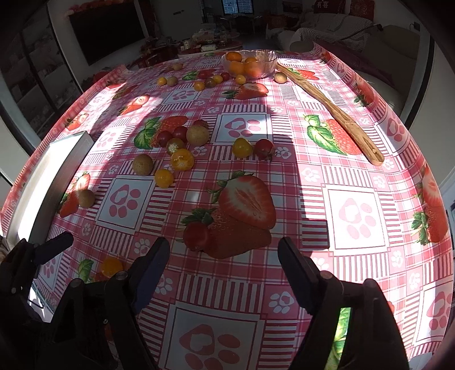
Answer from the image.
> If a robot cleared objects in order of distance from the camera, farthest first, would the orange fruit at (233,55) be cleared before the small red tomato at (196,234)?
yes
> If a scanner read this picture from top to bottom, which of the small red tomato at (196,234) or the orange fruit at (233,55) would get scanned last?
the small red tomato
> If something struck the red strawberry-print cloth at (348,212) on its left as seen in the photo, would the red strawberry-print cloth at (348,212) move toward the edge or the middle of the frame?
the edge
